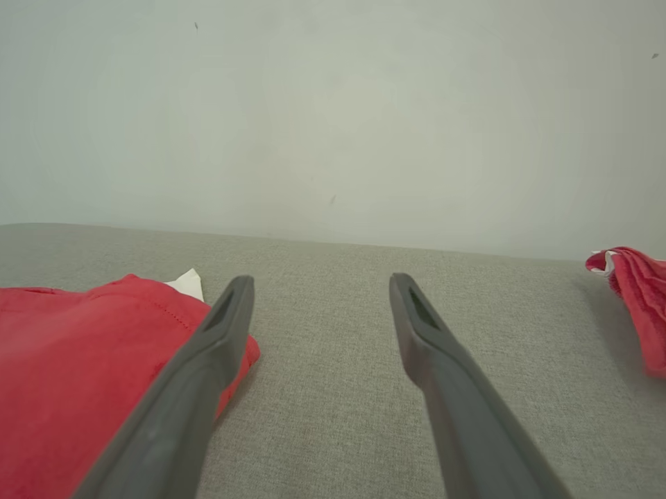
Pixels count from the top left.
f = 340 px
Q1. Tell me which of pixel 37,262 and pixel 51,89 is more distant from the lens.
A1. Pixel 51,89 lies farther out.

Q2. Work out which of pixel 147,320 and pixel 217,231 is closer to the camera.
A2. Pixel 147,320 is closer.

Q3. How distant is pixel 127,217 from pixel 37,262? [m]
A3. Around 0.281 m.

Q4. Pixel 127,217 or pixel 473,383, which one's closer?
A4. That's pixel 473,383.

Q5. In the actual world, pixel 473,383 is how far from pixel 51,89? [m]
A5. That's roughly 0.773 m.

